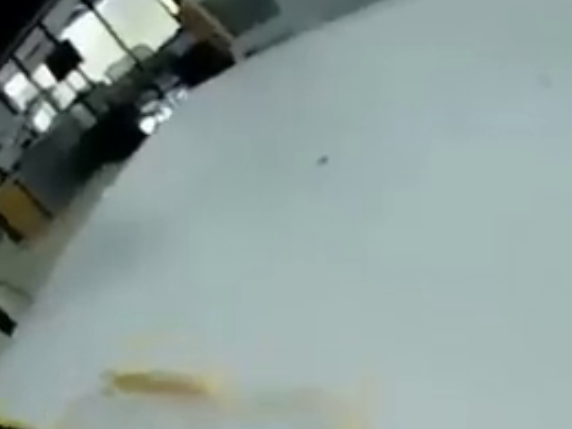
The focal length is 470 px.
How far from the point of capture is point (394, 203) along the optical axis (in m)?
0.326

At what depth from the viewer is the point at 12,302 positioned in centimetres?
318.6

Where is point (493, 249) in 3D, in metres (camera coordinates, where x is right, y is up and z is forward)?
(0.117, -0.016, 0.246)

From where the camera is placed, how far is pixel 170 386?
0.589ft

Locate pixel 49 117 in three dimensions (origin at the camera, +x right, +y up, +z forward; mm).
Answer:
(-2824, 1308, 5113)

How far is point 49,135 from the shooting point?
4794mm

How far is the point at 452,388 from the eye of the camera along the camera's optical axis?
0.637 ft

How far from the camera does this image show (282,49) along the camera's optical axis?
3.095 feet

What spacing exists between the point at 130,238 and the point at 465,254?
1.415 feet

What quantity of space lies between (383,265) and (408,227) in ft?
0.109

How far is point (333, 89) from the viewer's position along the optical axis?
22.81 inches

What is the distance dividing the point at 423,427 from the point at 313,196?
23.7 centimetres

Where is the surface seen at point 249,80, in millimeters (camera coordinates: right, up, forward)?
(-67, 259, 867)

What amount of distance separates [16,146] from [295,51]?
5.325 metres

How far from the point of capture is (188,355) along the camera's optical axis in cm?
31.8

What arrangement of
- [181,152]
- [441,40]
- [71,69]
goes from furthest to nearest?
[71,69], [181,152], [441,40]

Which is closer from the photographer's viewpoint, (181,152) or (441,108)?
(441,108)

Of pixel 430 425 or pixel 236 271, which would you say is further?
pixel 236 271

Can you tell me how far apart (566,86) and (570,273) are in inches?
8.16

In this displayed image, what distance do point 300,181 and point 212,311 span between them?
0.491 ft

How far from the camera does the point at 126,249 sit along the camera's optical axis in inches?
21.46

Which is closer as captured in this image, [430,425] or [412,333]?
[430,425]

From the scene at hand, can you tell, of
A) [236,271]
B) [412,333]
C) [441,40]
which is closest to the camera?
[412,333]
